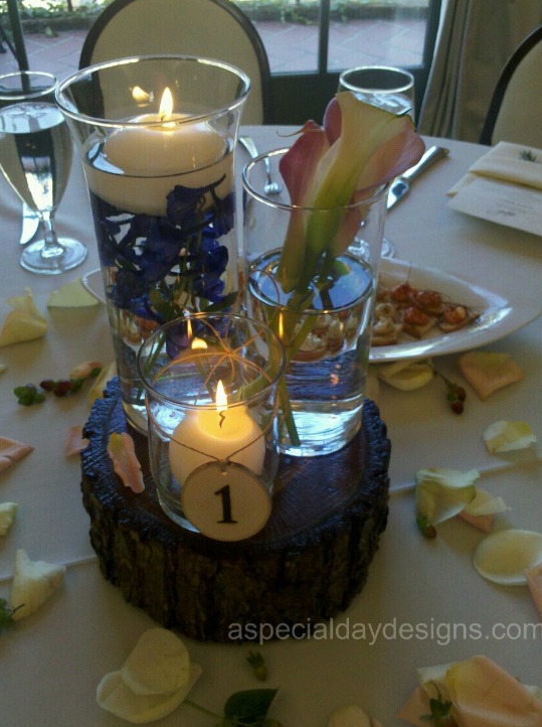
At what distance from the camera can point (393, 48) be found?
313 centimetres

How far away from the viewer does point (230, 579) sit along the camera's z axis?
615 millimetres

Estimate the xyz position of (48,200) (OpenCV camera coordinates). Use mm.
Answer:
(-310, -227, 1053)

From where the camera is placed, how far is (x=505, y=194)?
3.81 feet

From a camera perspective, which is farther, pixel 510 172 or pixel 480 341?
pixel 510 172

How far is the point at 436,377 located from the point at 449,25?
6.36ft

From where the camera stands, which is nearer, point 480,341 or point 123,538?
point 123,538

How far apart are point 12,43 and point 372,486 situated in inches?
103

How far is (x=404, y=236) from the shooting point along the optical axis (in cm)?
112

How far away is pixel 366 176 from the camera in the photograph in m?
0.55

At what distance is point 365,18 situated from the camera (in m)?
3.15

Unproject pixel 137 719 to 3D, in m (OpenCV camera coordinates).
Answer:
(-0.10, 0.27, 0.56)

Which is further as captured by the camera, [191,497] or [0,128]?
[0,128]

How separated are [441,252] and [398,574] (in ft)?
1.81

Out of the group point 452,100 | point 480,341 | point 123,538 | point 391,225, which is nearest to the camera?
point 123,538

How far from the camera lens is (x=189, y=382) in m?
0.65

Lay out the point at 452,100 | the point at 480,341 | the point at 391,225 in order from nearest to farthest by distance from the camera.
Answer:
the point at 480,341 < the point at 391,225 < the point at 452,100

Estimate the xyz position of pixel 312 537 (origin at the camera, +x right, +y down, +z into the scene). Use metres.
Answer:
(0.03, 0.14, 0.62)

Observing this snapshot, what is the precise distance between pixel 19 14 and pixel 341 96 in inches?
98.0

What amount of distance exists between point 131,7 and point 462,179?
2.63ft

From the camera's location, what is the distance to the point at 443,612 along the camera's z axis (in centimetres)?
65

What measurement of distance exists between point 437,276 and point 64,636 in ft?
2.06

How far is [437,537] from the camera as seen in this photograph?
713 mm
